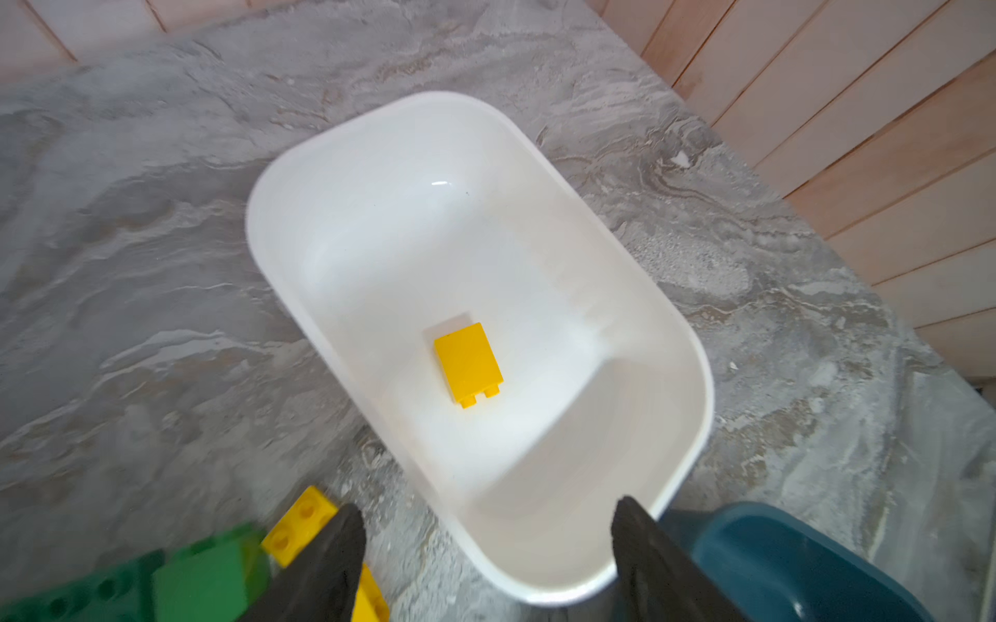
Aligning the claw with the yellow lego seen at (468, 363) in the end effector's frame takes 0.9 centimetres to the left and 3.0 centimetres down.
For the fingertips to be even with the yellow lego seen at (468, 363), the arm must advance 11.9 centimetres.
